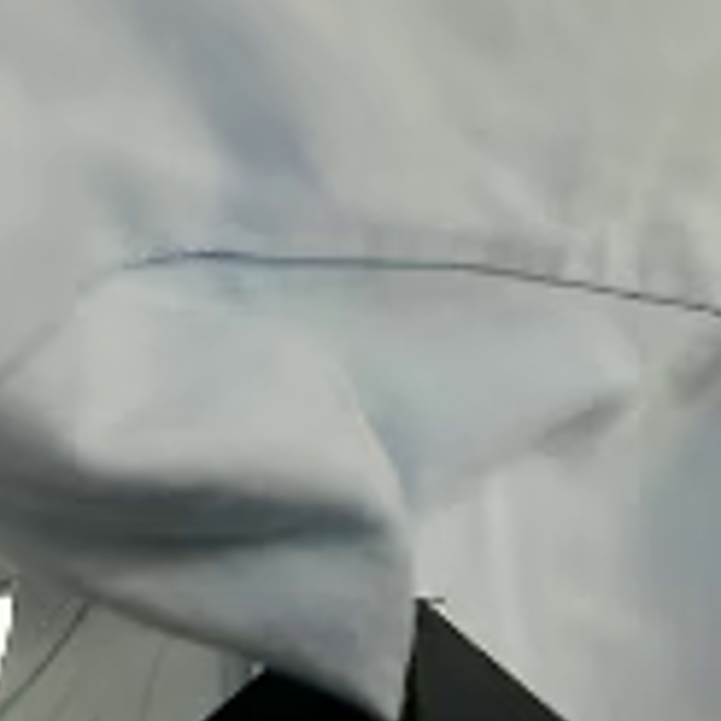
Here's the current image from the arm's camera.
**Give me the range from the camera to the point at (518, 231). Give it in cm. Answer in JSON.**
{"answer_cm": 19.8}

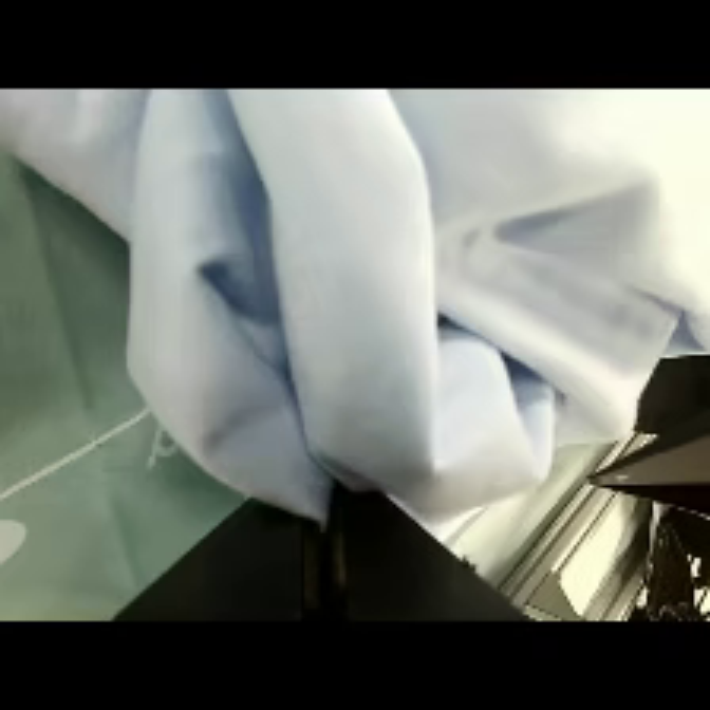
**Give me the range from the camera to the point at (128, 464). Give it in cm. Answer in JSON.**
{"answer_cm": 18.4}

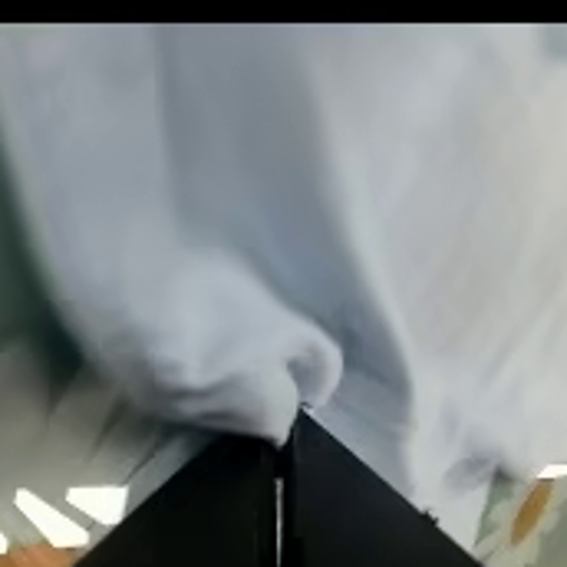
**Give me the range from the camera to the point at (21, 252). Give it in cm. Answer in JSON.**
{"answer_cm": 13.1}

